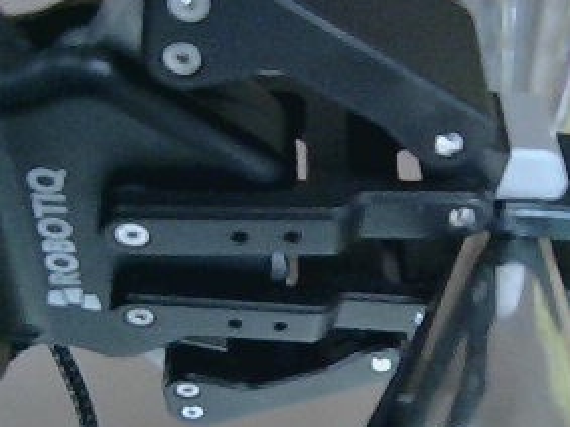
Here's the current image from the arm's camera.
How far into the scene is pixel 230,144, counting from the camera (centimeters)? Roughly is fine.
Its depth is about 15 cm.

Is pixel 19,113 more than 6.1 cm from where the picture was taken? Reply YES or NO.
YES

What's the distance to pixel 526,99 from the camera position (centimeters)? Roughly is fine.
Maybe 17 cm.

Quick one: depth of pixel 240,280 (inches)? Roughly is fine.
Around 7 in.

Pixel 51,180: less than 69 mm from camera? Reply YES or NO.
NO

